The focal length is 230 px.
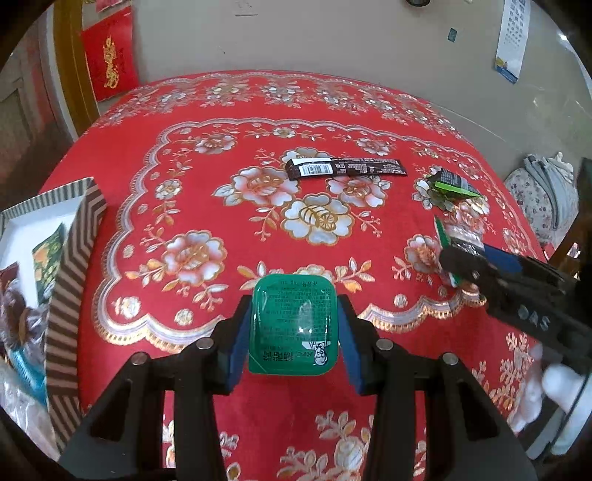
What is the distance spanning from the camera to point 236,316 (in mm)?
96

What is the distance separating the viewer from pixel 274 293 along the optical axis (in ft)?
0.37

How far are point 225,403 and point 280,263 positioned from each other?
10.1 cm

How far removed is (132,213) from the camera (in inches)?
6.57

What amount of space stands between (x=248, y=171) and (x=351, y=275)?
135mm

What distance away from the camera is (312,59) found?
42.8 centimetres

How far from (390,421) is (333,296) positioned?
0.07 metres

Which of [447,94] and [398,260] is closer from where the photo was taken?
[398,260]

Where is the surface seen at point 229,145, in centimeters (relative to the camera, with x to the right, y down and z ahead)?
(-7.1, -11.1, 23.1)

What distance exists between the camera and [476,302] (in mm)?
159

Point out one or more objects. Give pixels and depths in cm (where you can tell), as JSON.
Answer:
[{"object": "green-and-orange packet", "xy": [48, 255]}, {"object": "green sauce tub", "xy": [293, 328], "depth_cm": 10.5}, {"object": "long dark bar", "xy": [346, 168], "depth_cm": 21.7}, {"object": "striped box", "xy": [70, 259]}, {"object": "black-and-green pouch", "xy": [453, 183], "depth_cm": 20.5}, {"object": "red floral desk", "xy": [207, 178], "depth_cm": 19.8}]

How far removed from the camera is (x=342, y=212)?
19.4 centimetres

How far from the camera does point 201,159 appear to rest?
0.700 feet

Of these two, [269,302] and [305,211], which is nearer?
[269,302]

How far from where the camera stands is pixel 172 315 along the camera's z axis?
128mm

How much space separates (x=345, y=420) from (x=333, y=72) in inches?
26.07

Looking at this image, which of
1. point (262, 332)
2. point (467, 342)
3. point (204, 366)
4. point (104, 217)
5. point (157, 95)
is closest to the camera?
point (204, 366)

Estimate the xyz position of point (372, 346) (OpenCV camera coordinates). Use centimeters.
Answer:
(3.0, 3.9, 7.6)
